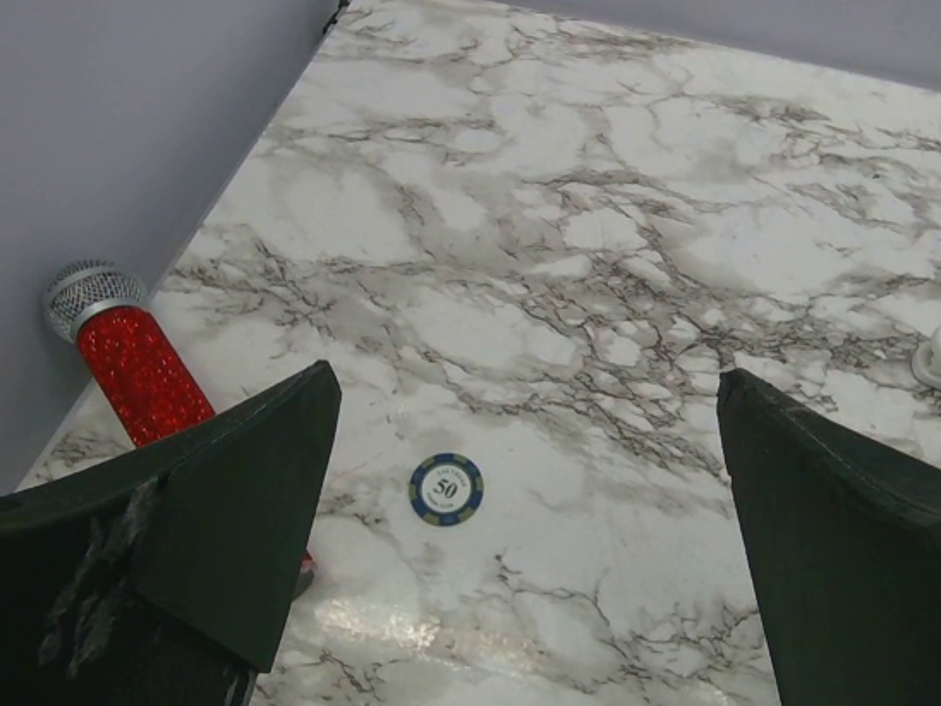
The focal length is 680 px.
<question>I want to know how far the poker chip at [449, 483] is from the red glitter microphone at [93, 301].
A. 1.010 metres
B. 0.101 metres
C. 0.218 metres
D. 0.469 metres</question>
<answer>C</answer>
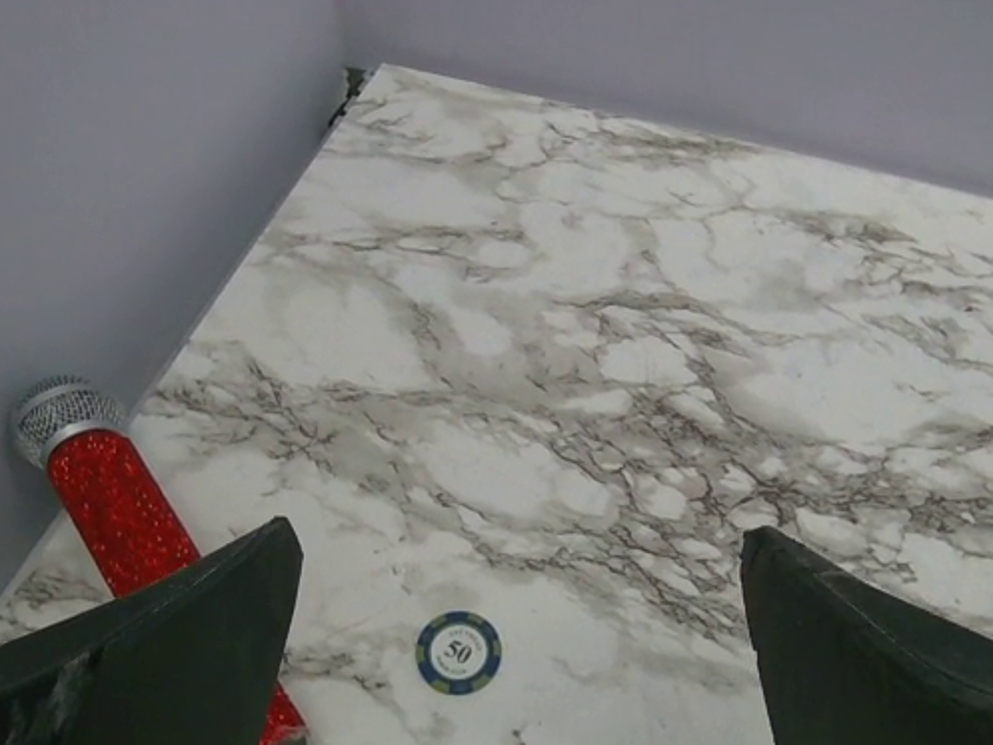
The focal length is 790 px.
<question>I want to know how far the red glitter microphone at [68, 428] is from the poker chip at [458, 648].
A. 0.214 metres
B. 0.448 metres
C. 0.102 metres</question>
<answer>A</answer>
